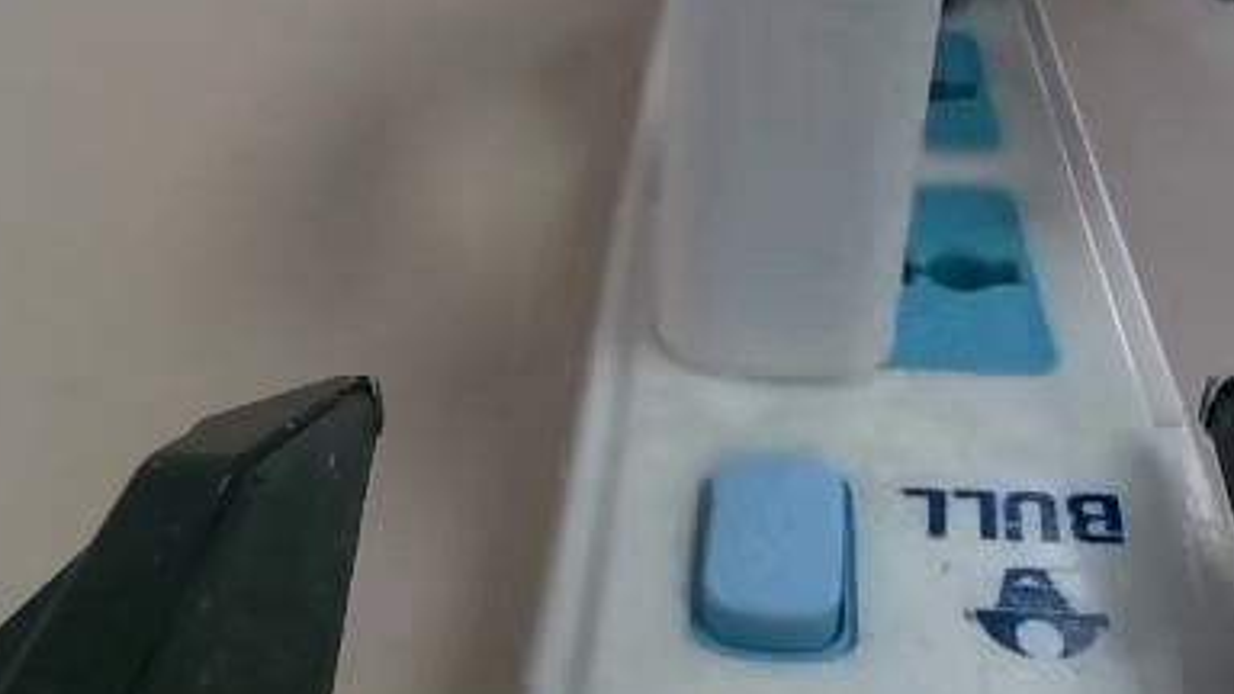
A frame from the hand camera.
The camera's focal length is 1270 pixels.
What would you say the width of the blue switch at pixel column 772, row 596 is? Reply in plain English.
To grasp the blue switch at pixel column 772, row 596, the gripper must open about 1.3 centimetres.

